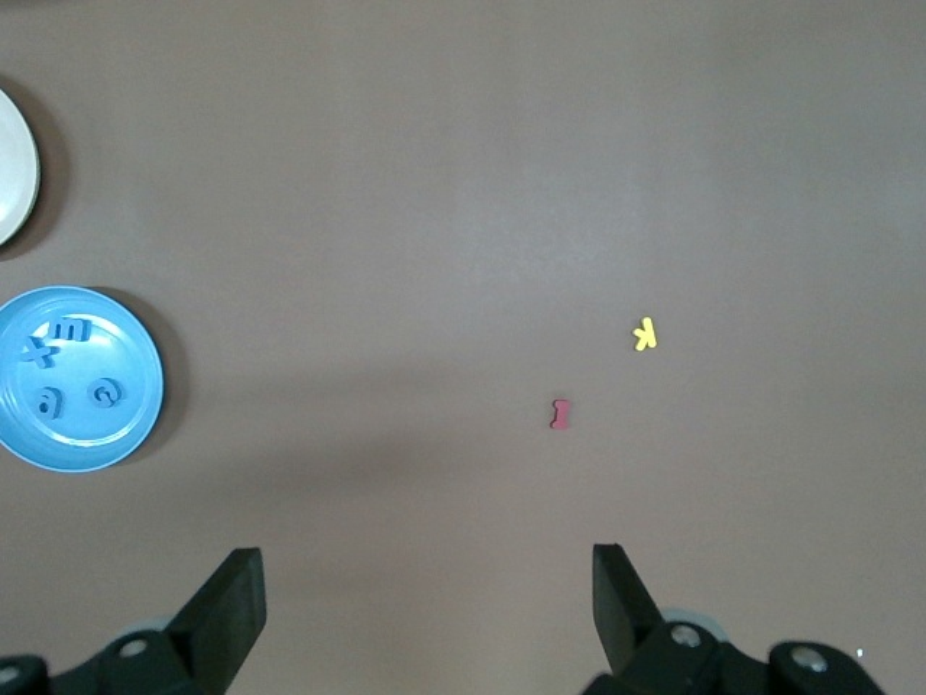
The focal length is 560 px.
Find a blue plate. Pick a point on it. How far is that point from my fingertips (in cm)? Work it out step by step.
Where the fingertips would meet: at (429, 553), depth ~ 16.4 cm
Blue plate: at (81, 375), depth ~ 60.1 cm
Ahead = object depth - fingertip depth = 60.1 - 16.4 = 43.7 cm
Right of the fingertips ~ -40.6 cm
Down from the fingertips ~ -3.2 cm
Total distance = sqrt(ahead**2 + right**2 + down**2) = sqrt(43.7**2 + (-40.6)**2 + (-3.2)**2) = 59.7 cm
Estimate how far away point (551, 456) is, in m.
0.62
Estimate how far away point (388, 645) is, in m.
0.64
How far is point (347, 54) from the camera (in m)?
0.58
